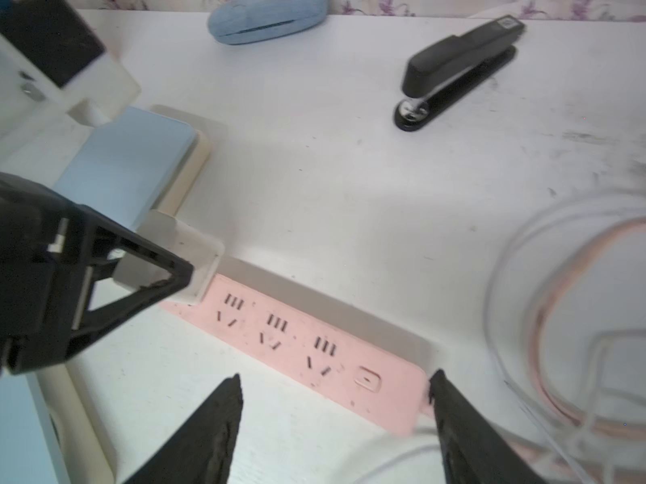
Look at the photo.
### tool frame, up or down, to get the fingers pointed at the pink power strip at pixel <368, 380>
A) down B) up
A) down

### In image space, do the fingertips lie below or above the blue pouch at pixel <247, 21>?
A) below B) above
A) below

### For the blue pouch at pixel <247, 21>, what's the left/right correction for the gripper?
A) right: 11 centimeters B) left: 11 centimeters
B) left: 11 centimeters

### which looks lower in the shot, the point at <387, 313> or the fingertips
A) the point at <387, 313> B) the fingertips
B) the fingertips

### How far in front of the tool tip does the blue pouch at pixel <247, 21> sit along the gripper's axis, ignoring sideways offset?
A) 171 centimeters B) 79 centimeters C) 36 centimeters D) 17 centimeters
C) 36 centimeters

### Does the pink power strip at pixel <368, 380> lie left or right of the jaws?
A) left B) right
B) right

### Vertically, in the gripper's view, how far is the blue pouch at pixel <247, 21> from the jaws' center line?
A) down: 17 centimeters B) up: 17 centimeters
B) up: 17 centimeters

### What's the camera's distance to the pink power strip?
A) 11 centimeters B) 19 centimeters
B) 19 centimeters

